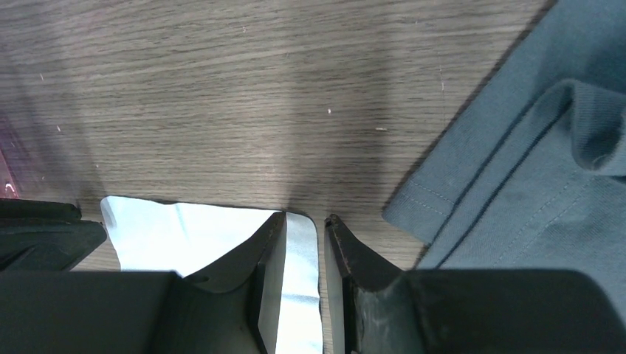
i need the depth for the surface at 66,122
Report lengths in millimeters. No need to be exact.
Around 169 mm
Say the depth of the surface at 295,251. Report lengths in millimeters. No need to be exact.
Around 164 mm
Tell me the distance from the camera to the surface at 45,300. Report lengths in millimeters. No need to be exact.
Around 32 mm
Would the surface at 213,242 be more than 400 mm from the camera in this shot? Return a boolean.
False
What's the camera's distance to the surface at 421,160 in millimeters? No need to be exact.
Around 127 mm
